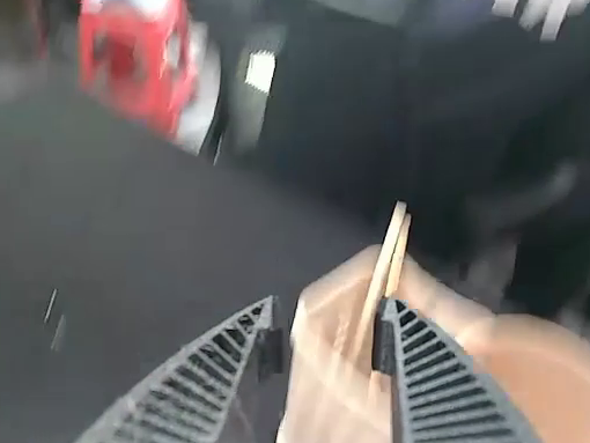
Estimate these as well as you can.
**Tell me the distance from the camera to point (117, 174).**
The distance between the lens and point (117, 174) is 51.6 cm.

**Tell me the distance from the camera to point (441, 286).**
The distance between the lens and point (441, 286) is 48.6 cm.

**Tell me the distance from the camera to point (145, 104).**
The distance between the lens and point (145, 104) is 155.8 cm.

**Tell me the distance from the camera to point (206, 323).**
The distance between the lens and point (206, 323) is 40.9 cm.

